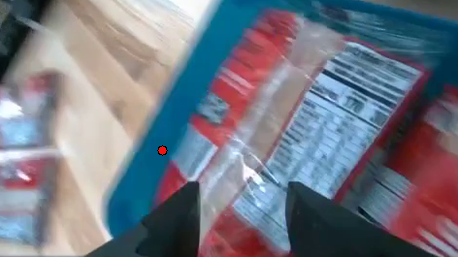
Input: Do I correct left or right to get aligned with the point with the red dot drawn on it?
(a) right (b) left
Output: b
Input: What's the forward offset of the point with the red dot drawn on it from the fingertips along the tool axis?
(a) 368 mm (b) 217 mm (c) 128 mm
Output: c
